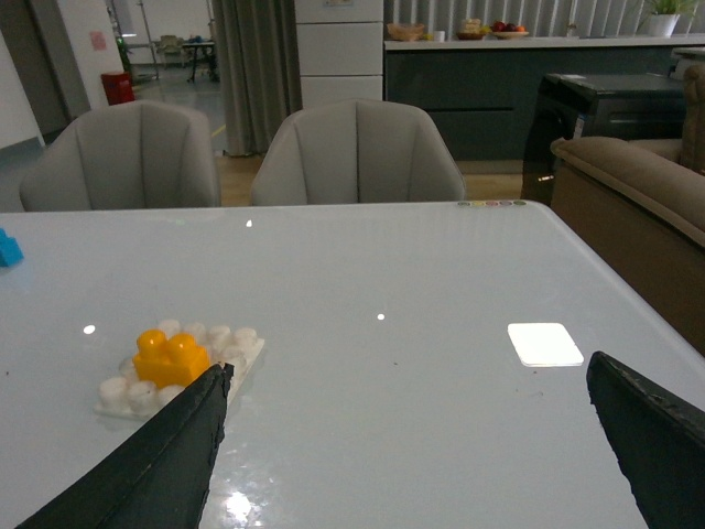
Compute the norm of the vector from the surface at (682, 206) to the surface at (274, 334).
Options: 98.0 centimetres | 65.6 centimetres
98.0 centimetres
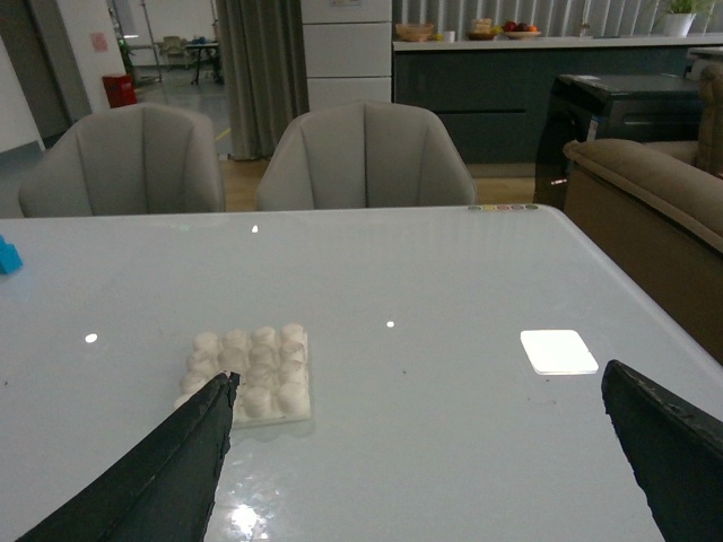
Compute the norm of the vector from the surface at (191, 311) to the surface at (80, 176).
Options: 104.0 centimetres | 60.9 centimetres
60.9 centimetres
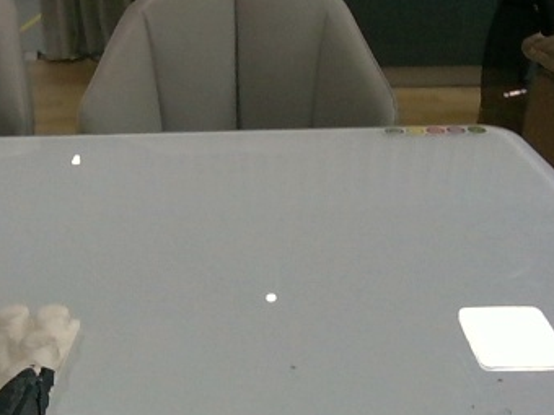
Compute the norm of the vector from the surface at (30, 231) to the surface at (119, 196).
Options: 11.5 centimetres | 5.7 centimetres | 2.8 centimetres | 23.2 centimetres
11.5 centimetres
